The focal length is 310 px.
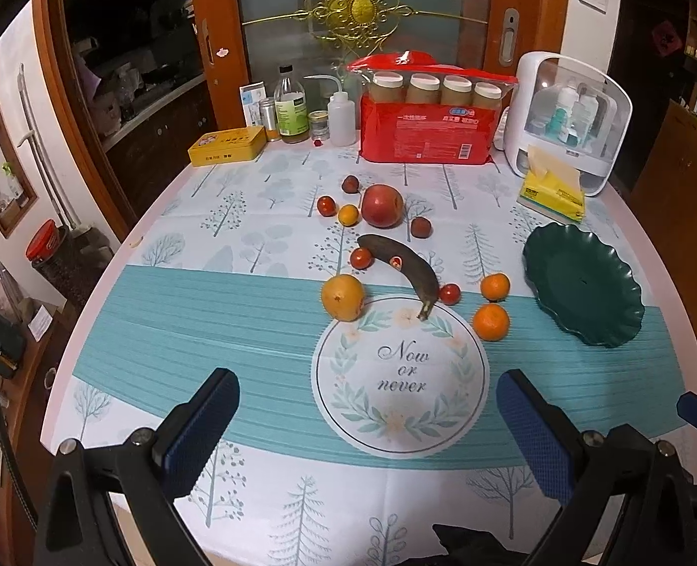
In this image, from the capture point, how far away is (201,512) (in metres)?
0.23

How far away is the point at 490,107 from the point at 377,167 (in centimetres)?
26.8

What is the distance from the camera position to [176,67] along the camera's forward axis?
1.44 m

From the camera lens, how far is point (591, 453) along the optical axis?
53mm

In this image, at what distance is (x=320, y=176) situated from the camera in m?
0.59

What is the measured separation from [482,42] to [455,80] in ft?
0.78

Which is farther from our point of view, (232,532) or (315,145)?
(315,145)

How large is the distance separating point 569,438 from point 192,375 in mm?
384

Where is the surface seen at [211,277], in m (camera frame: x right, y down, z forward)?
(-0.209, -0.009, 0.436)

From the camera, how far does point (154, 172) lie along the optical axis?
1.34 meters

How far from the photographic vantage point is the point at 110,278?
0.45 metres

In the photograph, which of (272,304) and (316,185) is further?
(316,185)

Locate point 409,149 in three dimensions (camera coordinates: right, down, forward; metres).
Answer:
(0.122, -0.274, 0.579)

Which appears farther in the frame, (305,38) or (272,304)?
(305,38)

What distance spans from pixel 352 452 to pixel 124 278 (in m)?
0.48

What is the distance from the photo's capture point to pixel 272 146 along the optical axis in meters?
0.70

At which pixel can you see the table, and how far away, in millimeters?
(116, 266), 469 millimeters

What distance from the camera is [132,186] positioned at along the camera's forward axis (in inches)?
46.61
